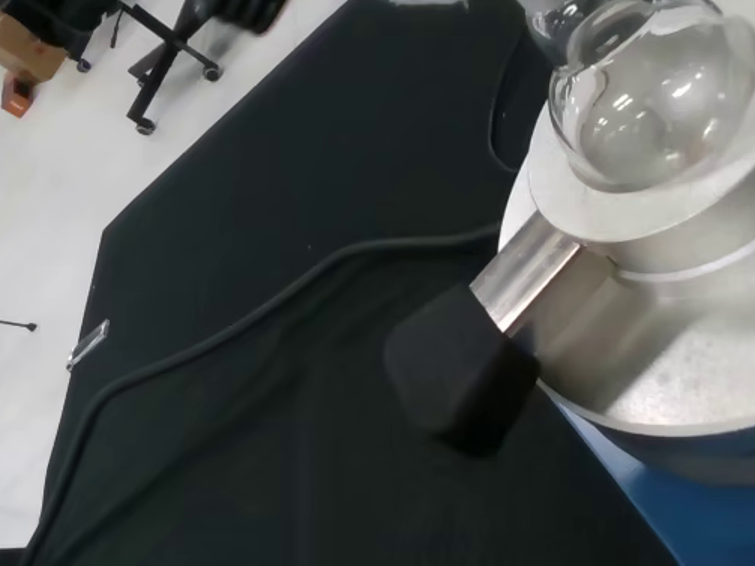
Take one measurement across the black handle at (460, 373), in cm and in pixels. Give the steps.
True size: about 2.9 cm
Opposite edges: (413, 419), (502, 334)
Size in the image = sqrt((502 - 413)^2 + (419 - 334)^2) = 123 px
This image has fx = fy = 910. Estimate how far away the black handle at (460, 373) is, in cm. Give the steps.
Distance from the camera = focal length * true size / size in the image = 910 * 2.9 / 123 = 21.5 cm
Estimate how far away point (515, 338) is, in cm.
21.8
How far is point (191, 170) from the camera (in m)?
0.71
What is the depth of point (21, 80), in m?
4.45
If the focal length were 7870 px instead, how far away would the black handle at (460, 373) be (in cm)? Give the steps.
Distance from the camera = focal length * true size / size in the image = 7870 * 2.9 / 123 = 185.6 cm
